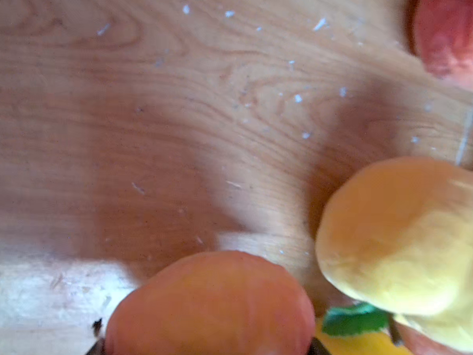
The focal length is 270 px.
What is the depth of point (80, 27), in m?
0.097
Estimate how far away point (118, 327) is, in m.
0.083
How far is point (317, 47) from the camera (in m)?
0.127
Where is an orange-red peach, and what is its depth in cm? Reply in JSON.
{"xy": [211, 332], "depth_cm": 7.2}
